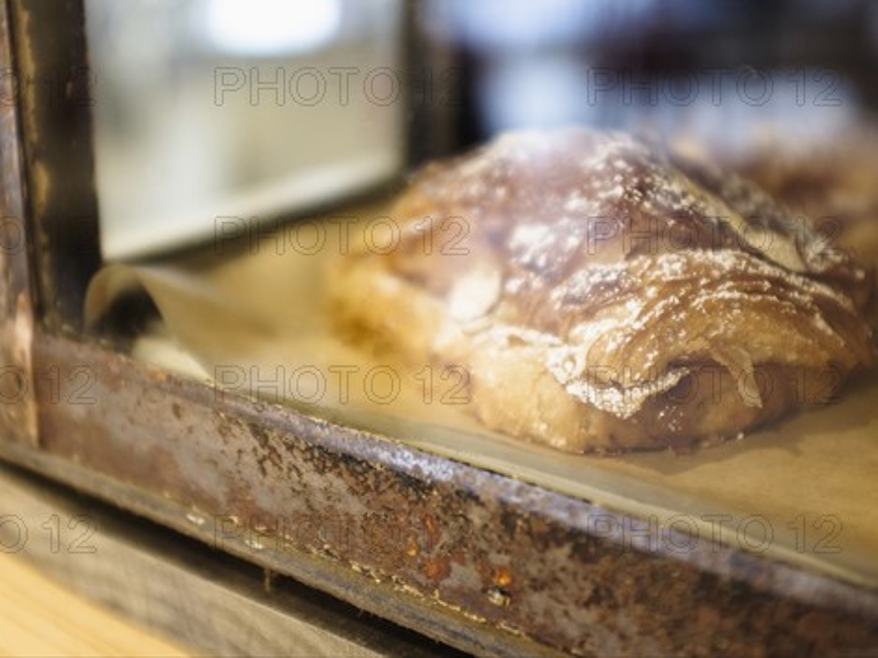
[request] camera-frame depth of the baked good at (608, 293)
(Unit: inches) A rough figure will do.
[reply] 14
